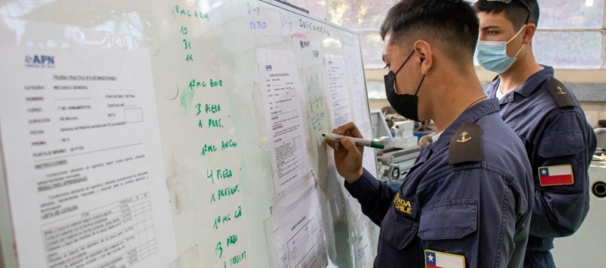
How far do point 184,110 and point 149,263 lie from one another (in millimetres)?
291

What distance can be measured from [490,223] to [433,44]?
1.84 feet

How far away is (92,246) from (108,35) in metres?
0.34

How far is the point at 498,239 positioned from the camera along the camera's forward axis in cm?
81

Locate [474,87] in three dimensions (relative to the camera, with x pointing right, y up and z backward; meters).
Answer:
(0.53, 0.14, -1.08)

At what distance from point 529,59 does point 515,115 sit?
310 millimetres

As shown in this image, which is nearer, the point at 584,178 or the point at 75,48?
the point at 75,48

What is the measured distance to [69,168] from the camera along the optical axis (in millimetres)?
508

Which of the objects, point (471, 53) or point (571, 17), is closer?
point (471, 53)

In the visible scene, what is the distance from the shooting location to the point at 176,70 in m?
0.70

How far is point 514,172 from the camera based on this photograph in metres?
0.86

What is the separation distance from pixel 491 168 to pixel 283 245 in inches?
22.7

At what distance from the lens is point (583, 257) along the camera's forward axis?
8.11ft

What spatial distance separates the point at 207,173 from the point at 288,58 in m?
0.51

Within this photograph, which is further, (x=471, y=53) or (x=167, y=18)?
(x=471, y=53)

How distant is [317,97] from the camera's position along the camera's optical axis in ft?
4.33

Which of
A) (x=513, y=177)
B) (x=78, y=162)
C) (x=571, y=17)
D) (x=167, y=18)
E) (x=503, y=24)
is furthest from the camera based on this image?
(x=571, y=17)

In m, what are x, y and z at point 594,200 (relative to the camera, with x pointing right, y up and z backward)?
(2.00, -0.45, -2.40)

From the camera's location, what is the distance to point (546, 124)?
59.2 inches

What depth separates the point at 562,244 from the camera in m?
2.53

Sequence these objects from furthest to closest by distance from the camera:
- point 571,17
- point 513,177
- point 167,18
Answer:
point 571,17 > point 513,177 > point 167,18

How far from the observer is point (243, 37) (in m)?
0.91

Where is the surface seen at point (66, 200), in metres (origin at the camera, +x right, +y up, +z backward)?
(-0.34, -0.10, -0.50)
